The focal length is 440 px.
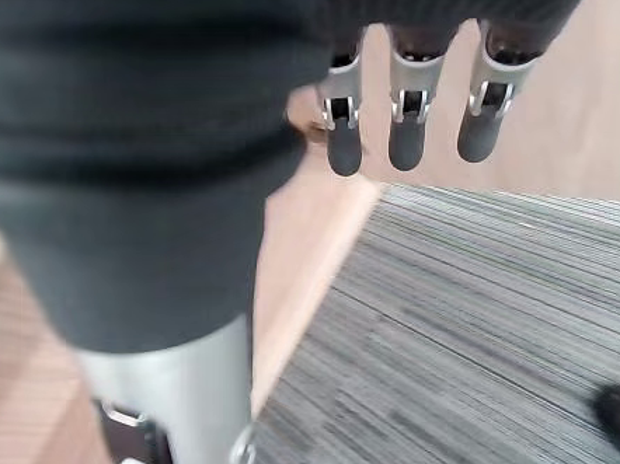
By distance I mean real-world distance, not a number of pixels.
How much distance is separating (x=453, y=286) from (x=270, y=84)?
25.71 inches

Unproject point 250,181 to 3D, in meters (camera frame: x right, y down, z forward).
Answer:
(-0.008, -0.007, 0.063)

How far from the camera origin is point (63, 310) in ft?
0.216

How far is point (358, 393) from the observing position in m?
0.643

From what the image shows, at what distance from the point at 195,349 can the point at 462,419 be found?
0.588 meters

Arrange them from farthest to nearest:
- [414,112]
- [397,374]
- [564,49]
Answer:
[397,374] > [564,49] > [414,112]

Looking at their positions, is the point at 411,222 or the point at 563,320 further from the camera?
the point at 411,222

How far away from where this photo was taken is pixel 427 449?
0.564 metres

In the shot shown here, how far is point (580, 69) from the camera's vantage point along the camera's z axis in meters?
0.409

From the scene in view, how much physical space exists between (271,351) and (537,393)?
0.395 meters

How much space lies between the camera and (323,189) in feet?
2.481

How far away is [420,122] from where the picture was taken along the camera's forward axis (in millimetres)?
177

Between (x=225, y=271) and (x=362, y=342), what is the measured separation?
644mm

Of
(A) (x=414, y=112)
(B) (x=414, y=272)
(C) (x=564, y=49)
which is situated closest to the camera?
(A) (x=414, y=112)

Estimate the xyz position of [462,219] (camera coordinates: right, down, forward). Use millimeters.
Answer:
(244, -19, 717)

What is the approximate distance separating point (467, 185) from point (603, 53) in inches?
10.58

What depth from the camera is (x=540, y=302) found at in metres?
0.599

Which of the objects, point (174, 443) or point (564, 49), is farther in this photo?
point (564, 49)

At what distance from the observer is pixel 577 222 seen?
2.079 ft

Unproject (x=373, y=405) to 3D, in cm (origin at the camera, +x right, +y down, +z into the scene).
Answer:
(9.4, 25.5, 62.3)

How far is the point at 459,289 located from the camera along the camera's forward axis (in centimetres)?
65.9
